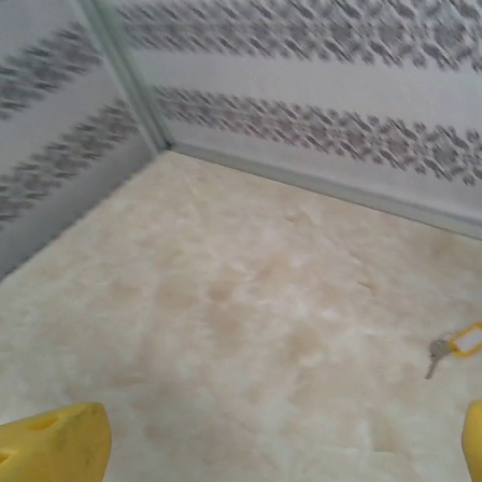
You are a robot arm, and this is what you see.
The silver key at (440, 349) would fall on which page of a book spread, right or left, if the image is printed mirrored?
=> left
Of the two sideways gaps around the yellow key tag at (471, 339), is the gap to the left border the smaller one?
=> no
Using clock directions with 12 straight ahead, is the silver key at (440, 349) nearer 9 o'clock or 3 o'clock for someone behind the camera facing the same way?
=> 3 o'clock
